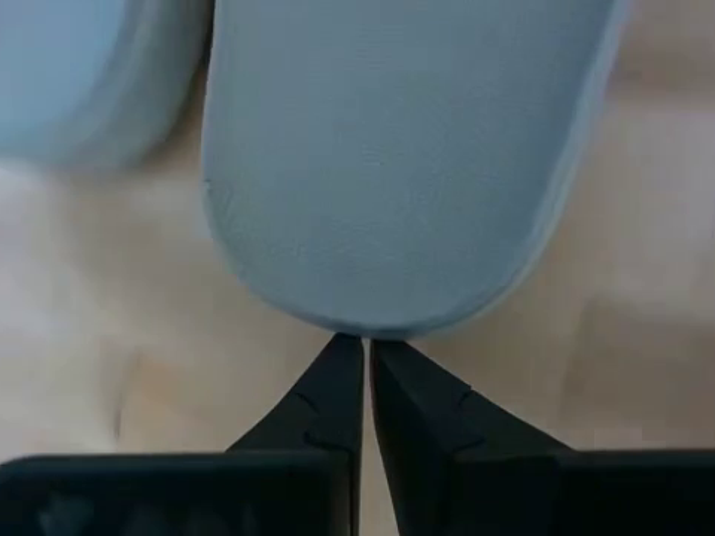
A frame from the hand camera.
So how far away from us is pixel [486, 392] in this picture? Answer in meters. Approximately 0.116 m.
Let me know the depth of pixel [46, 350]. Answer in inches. Approximately 6.2 in.
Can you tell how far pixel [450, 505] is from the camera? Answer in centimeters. Approximately 6.2 cm.
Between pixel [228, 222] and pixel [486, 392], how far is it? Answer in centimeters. Approximately 7.2 cm.
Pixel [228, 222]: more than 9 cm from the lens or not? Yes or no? Yes.
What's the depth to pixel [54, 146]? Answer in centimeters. Approximately 11.4 cm.
